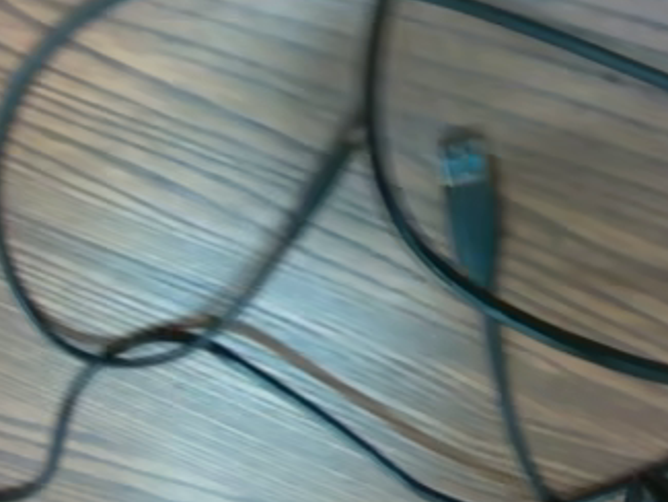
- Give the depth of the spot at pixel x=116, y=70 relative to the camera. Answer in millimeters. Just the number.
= 202
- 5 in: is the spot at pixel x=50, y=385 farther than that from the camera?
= Yep.
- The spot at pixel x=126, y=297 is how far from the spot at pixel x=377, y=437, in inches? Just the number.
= 4
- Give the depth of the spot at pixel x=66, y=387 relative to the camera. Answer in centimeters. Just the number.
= 26
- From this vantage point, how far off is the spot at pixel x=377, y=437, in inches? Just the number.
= 10
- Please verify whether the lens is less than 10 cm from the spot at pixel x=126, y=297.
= Nope.
